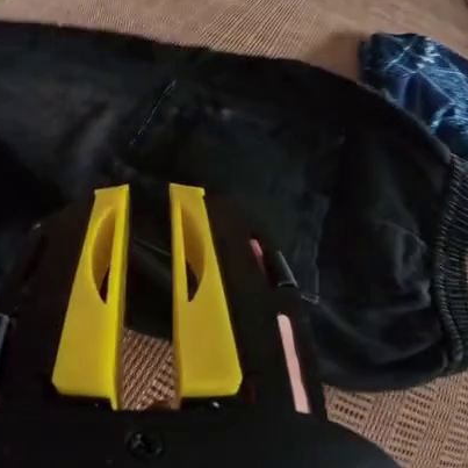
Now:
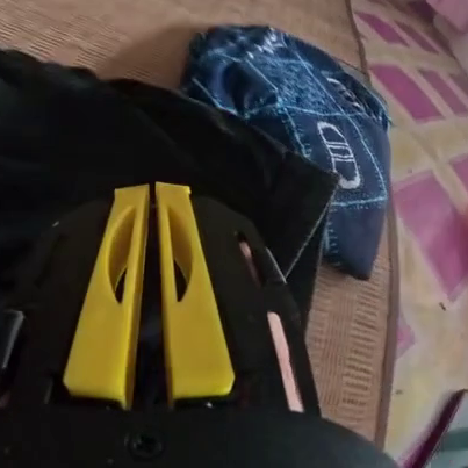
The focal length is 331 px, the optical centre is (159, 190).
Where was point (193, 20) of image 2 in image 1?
[352, 26]
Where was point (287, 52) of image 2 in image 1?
[443, 62]
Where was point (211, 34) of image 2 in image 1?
[376, 42]
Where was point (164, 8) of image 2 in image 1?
[320, 15]
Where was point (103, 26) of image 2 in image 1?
[274, 31]
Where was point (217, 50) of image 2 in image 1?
[393, 60]
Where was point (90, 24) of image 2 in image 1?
[261, 30]
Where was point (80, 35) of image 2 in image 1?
[257, 40]
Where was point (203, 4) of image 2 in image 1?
[352, 10]
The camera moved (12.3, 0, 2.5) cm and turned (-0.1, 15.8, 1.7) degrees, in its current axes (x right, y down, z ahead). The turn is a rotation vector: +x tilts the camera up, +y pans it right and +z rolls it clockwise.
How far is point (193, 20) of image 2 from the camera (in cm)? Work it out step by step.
Same point in image 1: (352, 26)
Lens distortion: too large to triangulate
Estimated depth ~ 53.4 cm
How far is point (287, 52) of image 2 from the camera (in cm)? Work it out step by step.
Same point in image 1: (443, 62)
Lens distortion: too large to triangulate
Estimated depth ~ 46.8 cm
